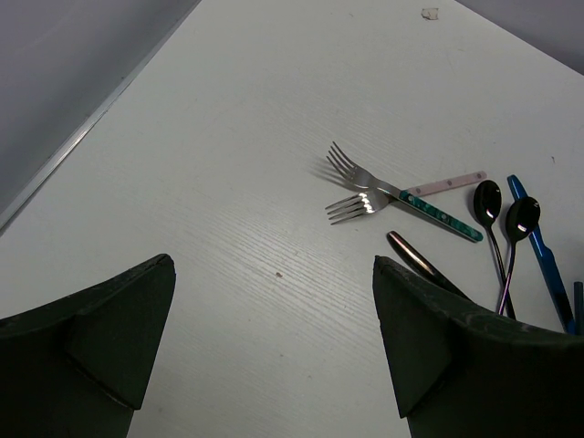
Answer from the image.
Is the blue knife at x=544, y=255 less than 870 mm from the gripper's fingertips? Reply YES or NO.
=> YES
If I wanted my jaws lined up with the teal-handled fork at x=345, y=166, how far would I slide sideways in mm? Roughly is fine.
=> 73 mm right to line up with the teal-handled fork at x=345, y=166.
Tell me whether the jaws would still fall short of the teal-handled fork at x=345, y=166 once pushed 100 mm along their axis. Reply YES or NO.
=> YES
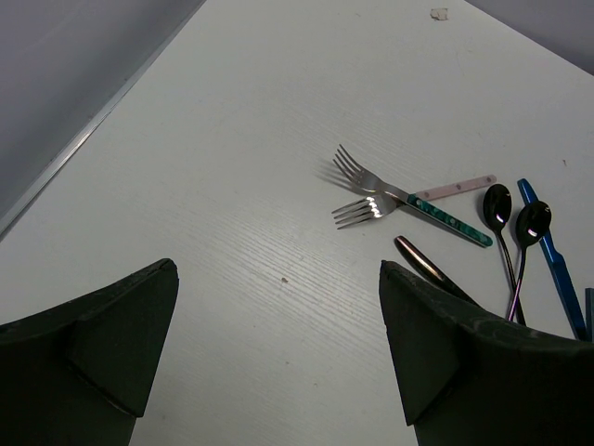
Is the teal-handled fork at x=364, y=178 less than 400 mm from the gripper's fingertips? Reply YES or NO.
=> YES
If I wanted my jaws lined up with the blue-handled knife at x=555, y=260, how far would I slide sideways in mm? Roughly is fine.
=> 319 mm right to line up with the blue-handled knife at x=555, y=260.
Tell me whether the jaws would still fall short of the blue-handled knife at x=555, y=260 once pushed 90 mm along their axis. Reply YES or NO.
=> YES
